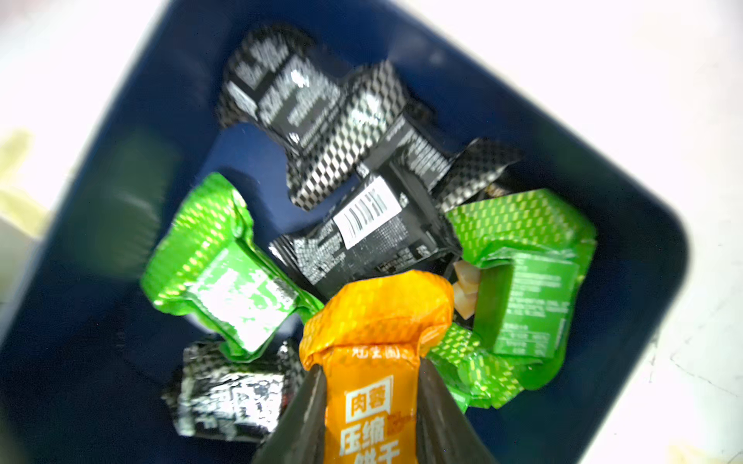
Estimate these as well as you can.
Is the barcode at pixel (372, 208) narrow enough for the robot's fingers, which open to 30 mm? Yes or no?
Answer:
Yes.
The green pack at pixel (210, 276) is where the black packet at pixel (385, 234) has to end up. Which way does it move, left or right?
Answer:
Left.
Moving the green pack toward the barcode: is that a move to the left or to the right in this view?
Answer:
Right.
